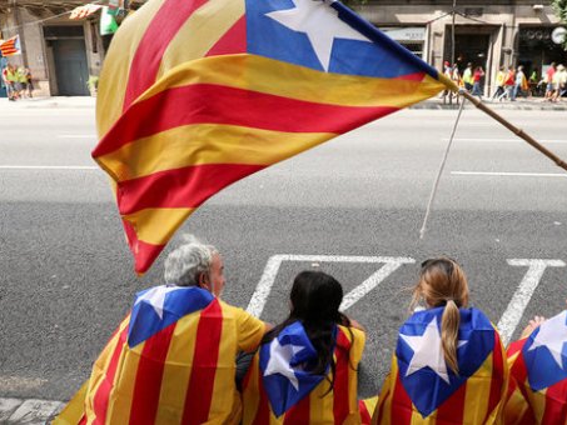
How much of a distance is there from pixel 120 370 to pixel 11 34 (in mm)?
28227

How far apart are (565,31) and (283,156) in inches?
887

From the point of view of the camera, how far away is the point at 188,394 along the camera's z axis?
7.74 feet

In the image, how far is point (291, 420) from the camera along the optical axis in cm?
234

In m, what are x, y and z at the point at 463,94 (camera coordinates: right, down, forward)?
(0.66, -0.43, 2.01)

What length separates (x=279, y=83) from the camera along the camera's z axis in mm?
2348

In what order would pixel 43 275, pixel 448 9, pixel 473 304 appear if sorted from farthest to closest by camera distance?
1. pixel 448 9
2. pixel 43 275
3. pixel 473 304

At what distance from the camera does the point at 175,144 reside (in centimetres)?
228

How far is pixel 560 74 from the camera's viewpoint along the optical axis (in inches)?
818

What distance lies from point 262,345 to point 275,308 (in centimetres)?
193

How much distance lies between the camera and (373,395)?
11.1ft

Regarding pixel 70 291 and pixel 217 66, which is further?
pixel 70 291

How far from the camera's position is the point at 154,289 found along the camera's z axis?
2.48 m

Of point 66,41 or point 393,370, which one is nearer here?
point 393,370

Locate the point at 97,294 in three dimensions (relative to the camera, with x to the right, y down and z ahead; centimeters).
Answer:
(-151, 67, 474)

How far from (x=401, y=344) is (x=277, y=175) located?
20.0 ft

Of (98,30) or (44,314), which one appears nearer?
(44,314)

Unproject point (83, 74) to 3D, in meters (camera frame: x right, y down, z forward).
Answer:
(-9.30, -6.46, 27.32)

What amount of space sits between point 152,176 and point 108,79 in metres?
0.69

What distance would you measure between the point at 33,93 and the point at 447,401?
28439 millimetres

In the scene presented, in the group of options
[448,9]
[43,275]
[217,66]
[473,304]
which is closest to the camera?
[217,66]

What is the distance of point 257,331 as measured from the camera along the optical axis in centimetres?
256

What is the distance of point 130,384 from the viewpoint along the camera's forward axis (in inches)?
94.2
